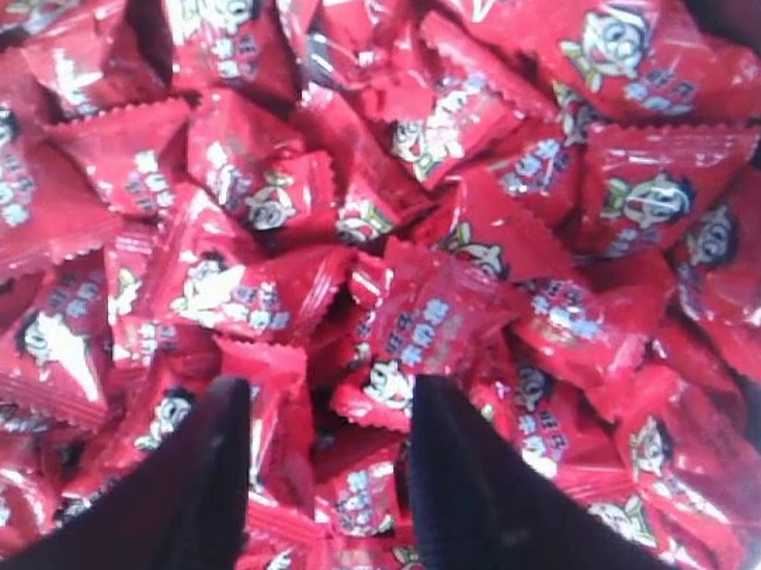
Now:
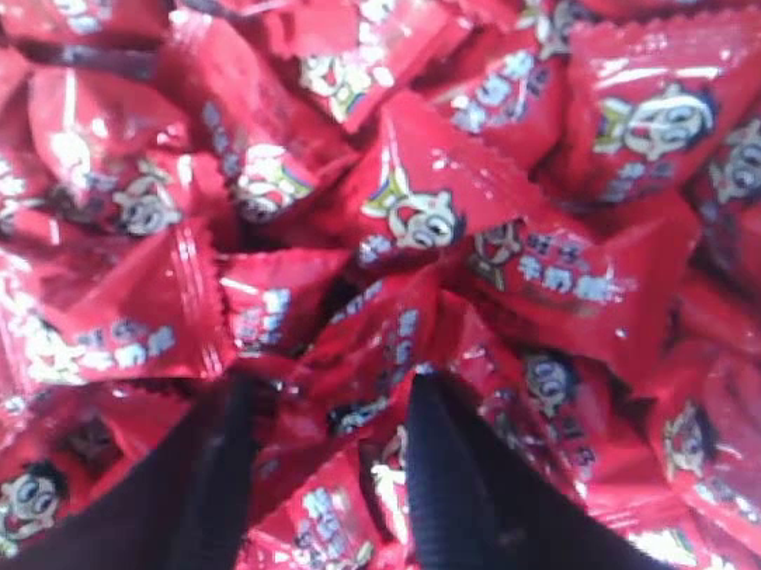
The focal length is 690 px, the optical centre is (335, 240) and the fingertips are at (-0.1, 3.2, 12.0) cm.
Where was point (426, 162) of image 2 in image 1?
[486, 221]
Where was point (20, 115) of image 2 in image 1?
[180, 147]
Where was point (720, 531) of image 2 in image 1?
[675, 522]
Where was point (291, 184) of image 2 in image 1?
[379, 222]
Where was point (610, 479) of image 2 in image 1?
[576, 460]
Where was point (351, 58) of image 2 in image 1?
[433, 136]
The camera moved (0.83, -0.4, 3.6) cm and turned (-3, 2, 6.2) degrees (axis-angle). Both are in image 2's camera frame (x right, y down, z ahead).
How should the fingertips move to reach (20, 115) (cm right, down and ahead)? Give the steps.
Match in image 1: (180, 147)
Lens distortion: small
Corrected for the turn = (180, 147) rotated by (3, -2, -6.2) degrees = (142, 128)
Disparity in x = 142 - 20 = 122 px
Pixels from centre = 142 - 335 = -193 px
Depth = (focal length × move right - pixels from centre × move ahead) / disparity = (690 × 0.83 - (-193) × 3.6) / 122 = (572.7 - (-694.8)) / 122 = 1267.5 / 122 = 10.4 cm
Right of the camera = (x - centre x) × depth / focal length = (20 - 335) × 10.4 / 690 = -4.7 cm
Down from the camera = (y - centre y) × depth / focal length = (115 - 240) × 10.4 / 690 = -1.9 cm
From the fingertips = (right, down, depth) - fingertips = (-4.7, -1.9, 10.4) - (-0.1, 3.2, 12.0) = (-4.6, -5.1, -1.6) cm
Between the fingers? no
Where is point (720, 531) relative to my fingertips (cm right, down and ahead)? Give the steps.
Match in image 1: (675, 522)
Lens distortion: small
Corrected for the turn = (675, 522) rotated by (3, -2, -6.2) degrees = (665, 441)
Disparity in y = 441 - 531 = -90 px
Pixels from centre = 441 - 240 = 201 px
Depth = (focal length × move down - pixels from centre × move ahead) / disparity = (690 × (-0.4) - 201 × 3.6) / (-90) = (-276 - 723.6) / (-90) = -999.6 / (-90) = 11.1 cm
Right of the camera = (x - centre x) × depth / focal length = (720 - 335) × 11.1 / 690 = 6.2 cm
Down from the camera = (y - centre y) × depth / focal length = (531 - 240) × 11.1 / 690 = 4.7 cm
From the fingertips = (right, down, depth) - fingertips = (6.2, 4.7, 11.1) - (-0.1, 3.2, 12.0) = (6.3, 1.5, -0.9) cm
Between the fingers? no
